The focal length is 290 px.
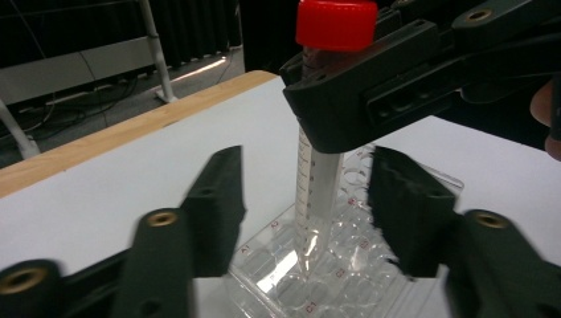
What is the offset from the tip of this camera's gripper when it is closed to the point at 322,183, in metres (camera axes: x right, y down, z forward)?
(0.006, 0.002, -0.003)

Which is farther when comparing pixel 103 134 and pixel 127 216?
pixel 103 134

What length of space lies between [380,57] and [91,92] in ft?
7.459

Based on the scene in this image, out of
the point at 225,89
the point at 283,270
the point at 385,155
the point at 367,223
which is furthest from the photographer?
the point at 225,89

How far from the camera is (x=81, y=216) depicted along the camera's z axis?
274mm

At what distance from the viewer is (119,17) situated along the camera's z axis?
5.719 feet

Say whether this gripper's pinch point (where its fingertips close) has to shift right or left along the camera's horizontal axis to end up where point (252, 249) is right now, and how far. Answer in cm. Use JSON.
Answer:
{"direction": "left", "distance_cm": 2.6}

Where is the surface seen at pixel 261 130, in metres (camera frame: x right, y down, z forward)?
(-0.026, -0.039, 0.390)

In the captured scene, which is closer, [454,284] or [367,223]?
[454,284]

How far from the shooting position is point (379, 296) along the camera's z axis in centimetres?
14.3

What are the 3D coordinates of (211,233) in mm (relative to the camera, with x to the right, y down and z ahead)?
(-19, 20, 77)

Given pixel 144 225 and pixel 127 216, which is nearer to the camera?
pixel 144 225

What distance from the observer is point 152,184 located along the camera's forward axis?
1.009 ft

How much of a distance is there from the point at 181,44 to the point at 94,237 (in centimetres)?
221.1

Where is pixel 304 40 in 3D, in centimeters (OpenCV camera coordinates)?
(0.6, -3.1, 7.5)

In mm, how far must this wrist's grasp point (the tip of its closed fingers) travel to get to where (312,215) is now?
17

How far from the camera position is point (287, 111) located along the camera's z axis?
0.431 m

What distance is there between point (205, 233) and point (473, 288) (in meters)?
0.064

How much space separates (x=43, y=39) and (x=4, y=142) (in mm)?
568

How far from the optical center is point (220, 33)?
235.0cm

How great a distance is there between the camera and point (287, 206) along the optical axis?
0.283 metres

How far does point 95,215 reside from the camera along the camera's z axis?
27.5 centimetres

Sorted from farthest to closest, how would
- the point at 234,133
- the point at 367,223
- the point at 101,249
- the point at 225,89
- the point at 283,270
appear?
the point at 225,89 > the point at 234,133 > the point at 101,249 > the point at 367,223 > the point at 283,270

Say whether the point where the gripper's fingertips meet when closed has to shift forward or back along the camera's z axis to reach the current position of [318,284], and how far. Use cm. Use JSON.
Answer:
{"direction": "forward", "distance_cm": 3.4}

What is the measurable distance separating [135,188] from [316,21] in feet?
0.952

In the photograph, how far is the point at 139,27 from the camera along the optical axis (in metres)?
1.863

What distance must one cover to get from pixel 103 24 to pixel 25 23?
40.2 cm
